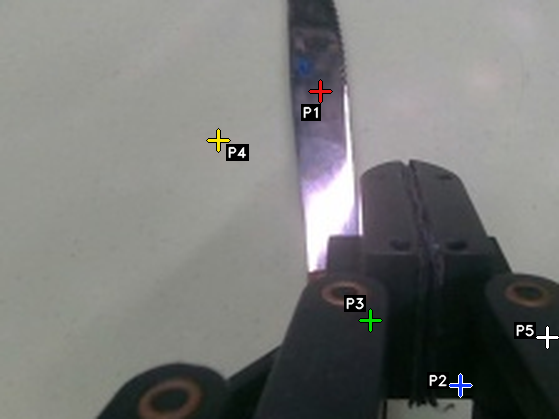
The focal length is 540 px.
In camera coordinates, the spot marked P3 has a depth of 0.064m.
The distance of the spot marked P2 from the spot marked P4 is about 0.091m.
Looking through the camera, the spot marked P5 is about 0.058m away.
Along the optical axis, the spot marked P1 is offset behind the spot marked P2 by 0.070m.
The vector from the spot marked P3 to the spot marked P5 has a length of 0.020m.
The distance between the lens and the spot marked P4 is 0.145m.
